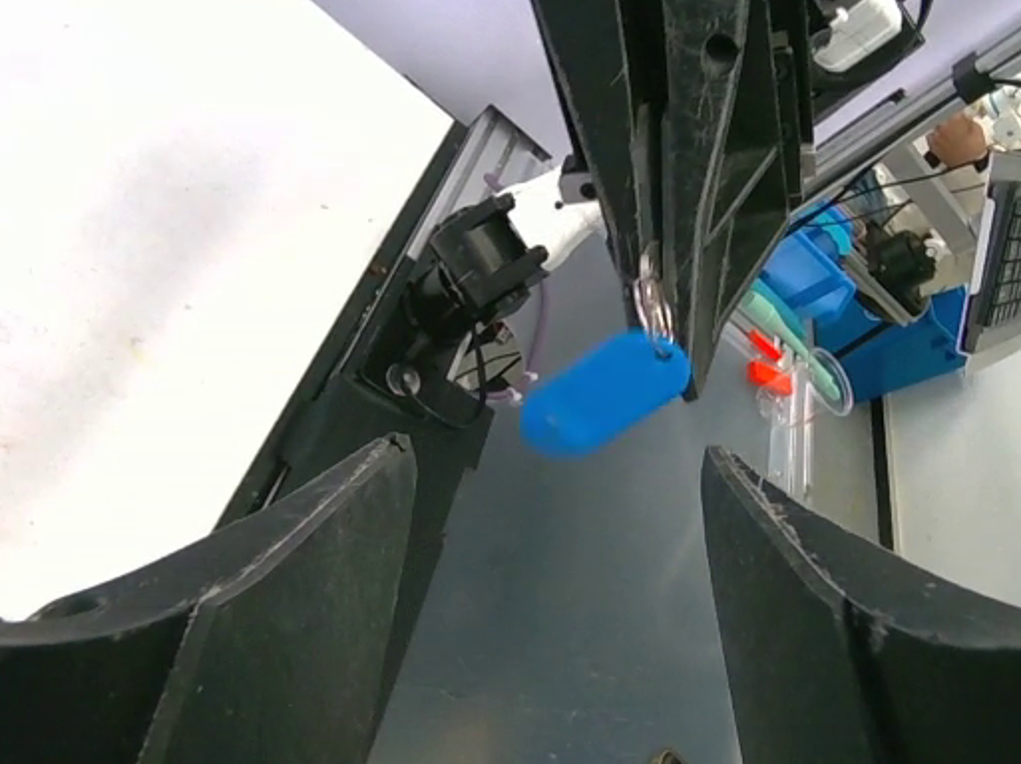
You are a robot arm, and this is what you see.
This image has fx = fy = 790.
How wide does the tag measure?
approximately 0.018 m
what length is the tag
approximately 0.040 m
